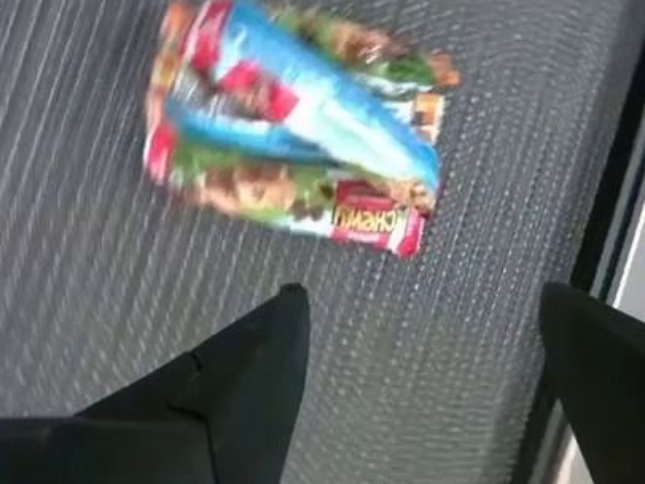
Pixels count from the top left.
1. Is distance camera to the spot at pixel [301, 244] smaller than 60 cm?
yes
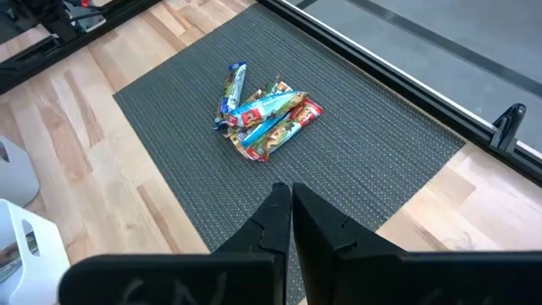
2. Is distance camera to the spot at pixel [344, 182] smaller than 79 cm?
yes
